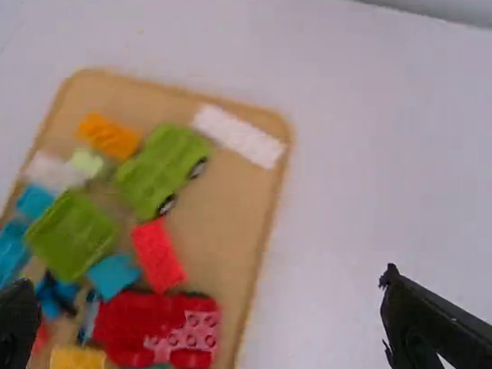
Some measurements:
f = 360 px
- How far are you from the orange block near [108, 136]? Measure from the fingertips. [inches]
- ~11.6 inches
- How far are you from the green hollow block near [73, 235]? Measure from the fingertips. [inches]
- ~10.5 inches
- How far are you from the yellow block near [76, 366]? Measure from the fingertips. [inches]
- ~10.7 inches
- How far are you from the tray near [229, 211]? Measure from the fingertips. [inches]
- ~10.2 inches
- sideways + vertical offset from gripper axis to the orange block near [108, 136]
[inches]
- left: 4.1 inches, then down: 2.3 inches
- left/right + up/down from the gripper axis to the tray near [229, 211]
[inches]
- right: 0.8 inches, then down: 4.8 inches
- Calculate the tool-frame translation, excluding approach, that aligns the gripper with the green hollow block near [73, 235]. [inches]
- left: 5.0 inches, then down: 5.0 inches
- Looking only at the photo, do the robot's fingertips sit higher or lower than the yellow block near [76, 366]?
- higher
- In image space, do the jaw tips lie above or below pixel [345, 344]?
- above
